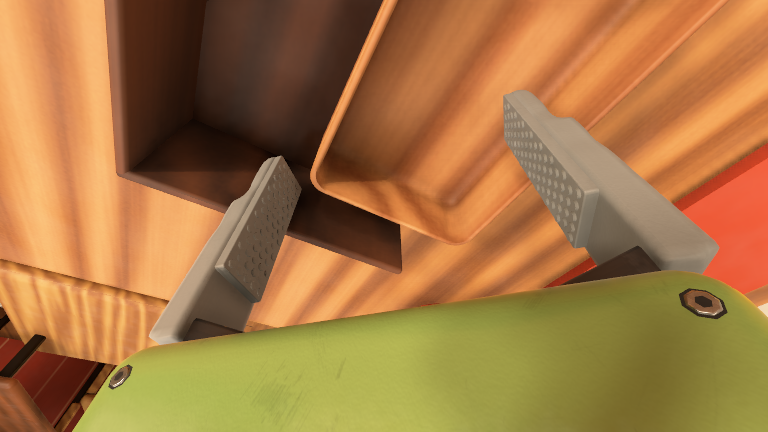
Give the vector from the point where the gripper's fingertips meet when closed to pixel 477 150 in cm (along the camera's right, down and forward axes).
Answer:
(5.1, -0.5, 2.7)

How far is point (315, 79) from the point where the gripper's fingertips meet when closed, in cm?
5.3

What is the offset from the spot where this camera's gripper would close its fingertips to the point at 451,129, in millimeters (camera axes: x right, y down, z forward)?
(34, -14, 18)

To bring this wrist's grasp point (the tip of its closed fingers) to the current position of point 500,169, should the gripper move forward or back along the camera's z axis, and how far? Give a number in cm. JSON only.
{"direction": "forward", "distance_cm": 1.9}

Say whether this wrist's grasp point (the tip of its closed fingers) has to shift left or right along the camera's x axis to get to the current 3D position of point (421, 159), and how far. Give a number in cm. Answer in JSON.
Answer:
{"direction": "right", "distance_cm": 1.9}

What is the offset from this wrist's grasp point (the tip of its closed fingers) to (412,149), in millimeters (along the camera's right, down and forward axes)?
(13, -5, 27)

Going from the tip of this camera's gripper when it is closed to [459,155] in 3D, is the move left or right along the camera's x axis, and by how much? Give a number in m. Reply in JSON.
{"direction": "right", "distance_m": 0.041}

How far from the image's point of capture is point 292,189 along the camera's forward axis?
0.487 ft

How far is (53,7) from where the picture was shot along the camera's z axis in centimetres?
13.5

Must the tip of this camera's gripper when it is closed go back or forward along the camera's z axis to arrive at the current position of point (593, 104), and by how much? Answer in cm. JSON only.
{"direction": "back", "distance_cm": 2.1}

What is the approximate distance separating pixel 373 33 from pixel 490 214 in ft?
0.33

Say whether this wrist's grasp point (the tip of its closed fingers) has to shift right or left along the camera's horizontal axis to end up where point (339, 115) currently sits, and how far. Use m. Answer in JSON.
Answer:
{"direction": "left", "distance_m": 0.021}

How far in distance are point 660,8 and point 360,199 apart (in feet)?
0.46

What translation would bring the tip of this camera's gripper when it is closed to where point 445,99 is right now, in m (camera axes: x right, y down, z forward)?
(0.028, -0.026, 0.008)

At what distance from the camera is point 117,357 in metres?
1.12

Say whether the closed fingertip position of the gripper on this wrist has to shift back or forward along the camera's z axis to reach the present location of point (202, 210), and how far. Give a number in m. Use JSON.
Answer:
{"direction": "forward", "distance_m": 0.073}

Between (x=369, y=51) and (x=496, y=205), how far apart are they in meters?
0.10

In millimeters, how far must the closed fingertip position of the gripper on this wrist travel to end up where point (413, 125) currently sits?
27

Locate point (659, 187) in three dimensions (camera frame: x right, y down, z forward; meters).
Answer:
(0.186, -0.019, 0.199)

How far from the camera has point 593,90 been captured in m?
0.12
